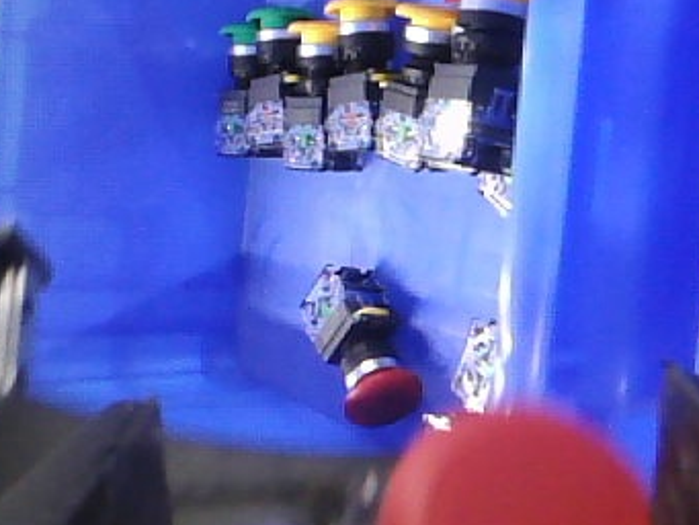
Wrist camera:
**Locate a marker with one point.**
not in the image

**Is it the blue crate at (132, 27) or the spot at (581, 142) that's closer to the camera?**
the spot at (581, 142)

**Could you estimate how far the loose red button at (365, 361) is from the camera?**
~0.463 m

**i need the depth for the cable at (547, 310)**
no cable in view

